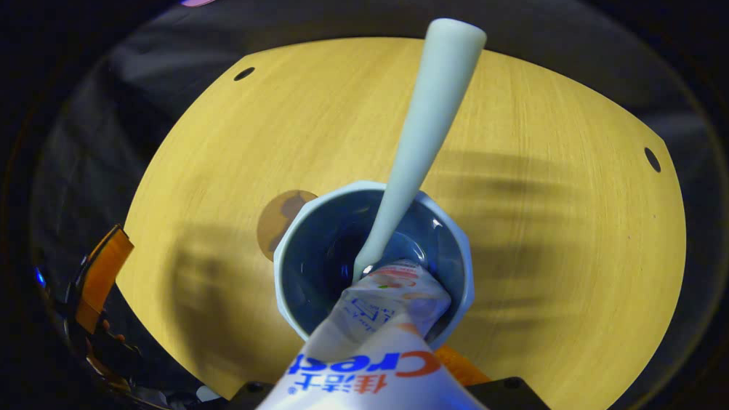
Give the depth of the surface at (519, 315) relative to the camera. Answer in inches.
Approximately 5.7 in
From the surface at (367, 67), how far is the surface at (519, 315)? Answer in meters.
Approximately 0.407 m
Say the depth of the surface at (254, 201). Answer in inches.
Approximately 9.8 in
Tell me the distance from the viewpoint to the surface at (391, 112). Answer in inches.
Approximately 10.1 in
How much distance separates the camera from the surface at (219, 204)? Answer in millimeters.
Approximately 261 mm
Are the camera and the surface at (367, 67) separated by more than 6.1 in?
Yes
